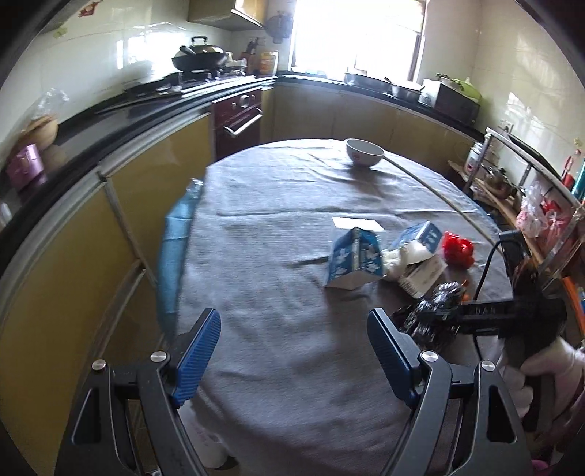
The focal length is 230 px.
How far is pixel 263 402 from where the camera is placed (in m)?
0.19

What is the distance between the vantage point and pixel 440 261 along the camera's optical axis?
0.33 m

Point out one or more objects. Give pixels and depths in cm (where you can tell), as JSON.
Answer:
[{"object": "bowl", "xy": [364, 152]}, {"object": "blue carton", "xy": [353, 262], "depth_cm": 26.5}]

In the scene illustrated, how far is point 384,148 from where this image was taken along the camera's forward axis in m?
1.41

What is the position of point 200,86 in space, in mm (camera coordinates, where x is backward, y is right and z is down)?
(-523, -286, -517)

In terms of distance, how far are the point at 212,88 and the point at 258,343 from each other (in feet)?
2.36

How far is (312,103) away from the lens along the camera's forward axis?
128.5 centimetres

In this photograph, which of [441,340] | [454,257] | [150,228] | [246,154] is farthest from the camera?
[246,154]

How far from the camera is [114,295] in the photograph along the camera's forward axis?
1.069 feet

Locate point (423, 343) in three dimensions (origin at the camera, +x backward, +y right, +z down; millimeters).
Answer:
(-208, 150, 104)

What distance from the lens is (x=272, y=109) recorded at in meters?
1.31

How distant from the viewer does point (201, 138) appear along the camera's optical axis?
1.820ft

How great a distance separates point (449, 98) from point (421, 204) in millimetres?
1562

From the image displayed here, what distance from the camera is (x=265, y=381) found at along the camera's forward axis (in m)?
0.20

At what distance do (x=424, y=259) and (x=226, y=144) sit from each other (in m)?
0.74

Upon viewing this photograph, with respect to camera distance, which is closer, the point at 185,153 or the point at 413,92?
the point at 185,153

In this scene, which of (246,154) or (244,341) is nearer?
(244,341)

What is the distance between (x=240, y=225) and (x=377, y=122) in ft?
4.73
